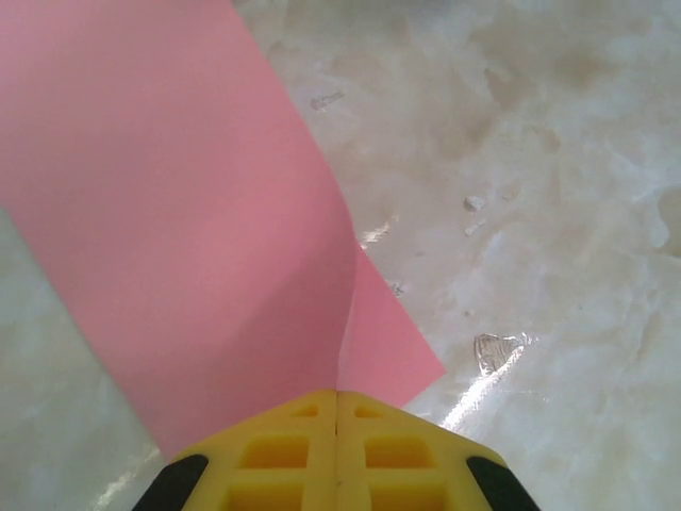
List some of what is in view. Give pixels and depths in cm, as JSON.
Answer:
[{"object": "paper", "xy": [192, 213], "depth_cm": 15.0}]

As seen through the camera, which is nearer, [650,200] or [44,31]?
[44,31]

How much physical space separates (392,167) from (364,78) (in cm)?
3.9

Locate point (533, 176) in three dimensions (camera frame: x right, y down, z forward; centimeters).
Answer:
(8.3, -3.4, 17.3)

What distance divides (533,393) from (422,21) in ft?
0.519

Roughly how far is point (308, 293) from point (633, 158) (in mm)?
155

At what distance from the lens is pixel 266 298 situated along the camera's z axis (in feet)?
0.487

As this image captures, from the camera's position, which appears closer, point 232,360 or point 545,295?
point 232,360

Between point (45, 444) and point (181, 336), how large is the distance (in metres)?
0.052

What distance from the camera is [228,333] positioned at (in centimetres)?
14.4

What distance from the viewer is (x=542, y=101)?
180 mm

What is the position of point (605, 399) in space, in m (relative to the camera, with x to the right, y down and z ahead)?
(0.105, 0.054, 0.160)

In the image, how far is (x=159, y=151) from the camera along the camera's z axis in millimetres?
152

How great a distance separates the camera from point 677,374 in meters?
0.166

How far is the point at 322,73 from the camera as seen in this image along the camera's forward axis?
0.167m

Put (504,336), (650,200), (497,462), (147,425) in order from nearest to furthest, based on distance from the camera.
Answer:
(497,462) < (147,425) < (504,336) < (650,200)

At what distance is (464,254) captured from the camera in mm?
162

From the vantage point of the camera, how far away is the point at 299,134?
0.529ft
